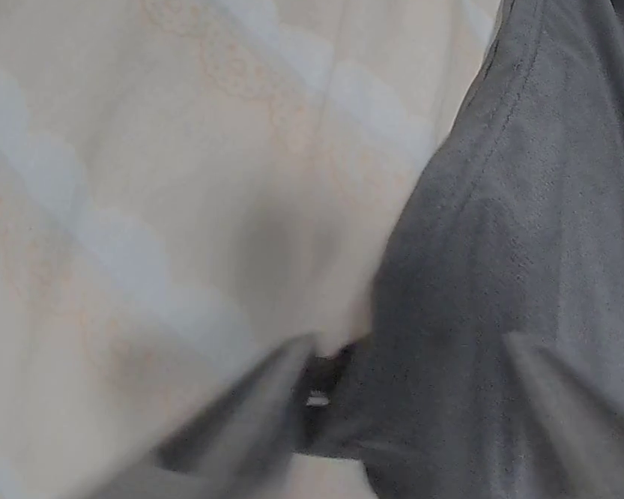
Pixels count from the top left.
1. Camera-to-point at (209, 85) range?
About 10.7 cm.
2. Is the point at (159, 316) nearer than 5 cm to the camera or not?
No.
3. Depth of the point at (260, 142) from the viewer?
About 10.9 cm.
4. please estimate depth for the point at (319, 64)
About 11.3 cm.
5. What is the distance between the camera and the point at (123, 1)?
About 10.0 cm.
